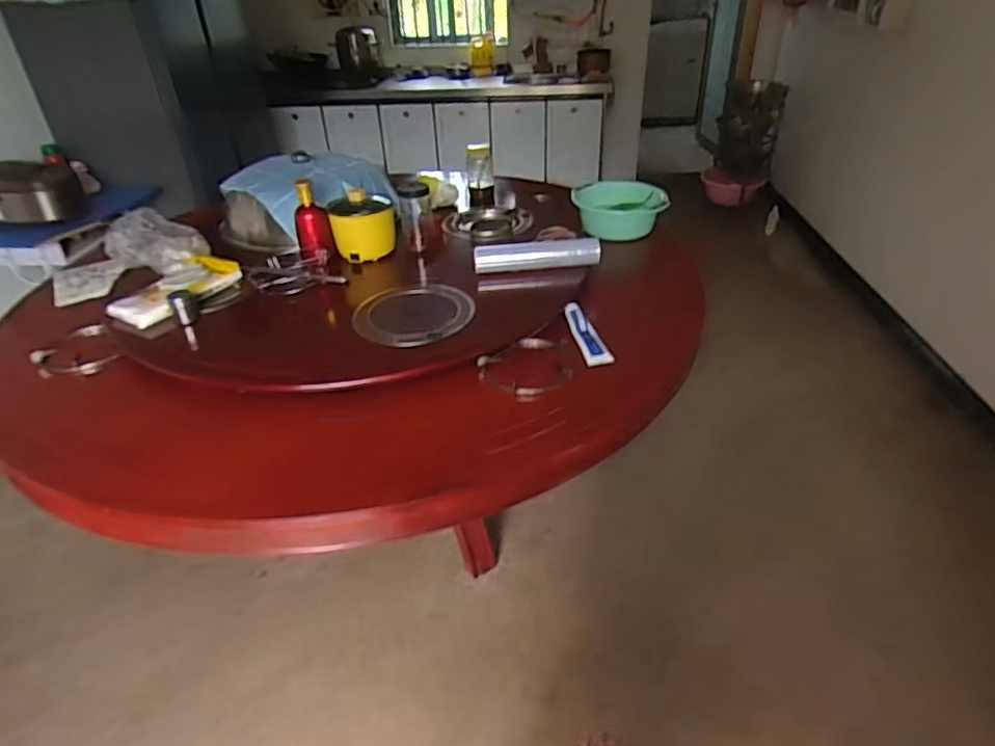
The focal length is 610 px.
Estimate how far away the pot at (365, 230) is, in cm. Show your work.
Endpoints: (361, 188), (361, 263)
Physical size: about 19.2 cm
Size in pixels = 263 - 188 = 75 px
Distance = focal length * physical size / size in pixels = 610 * 19.2 / 75 = 156.2 cm
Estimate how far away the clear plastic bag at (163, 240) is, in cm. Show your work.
Endpoints: (109, 226), (191, 264)
Physical size: about 21.9 cm
Size in pixels = sqrt((191 - 109)^2 + (264 - 226)^2) = 90 px
Distance = focal length * physical size / size in pixels = 610 * 21.9 / 90 = 148.4 cm
